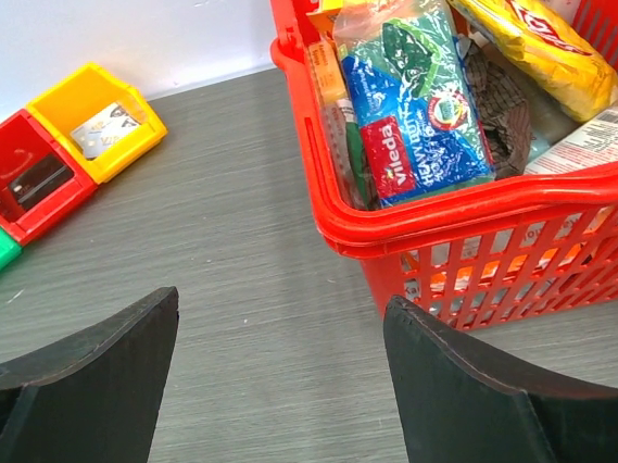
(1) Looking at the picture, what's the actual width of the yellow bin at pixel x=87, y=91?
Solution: 120mm
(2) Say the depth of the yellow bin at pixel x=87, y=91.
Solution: 644mm
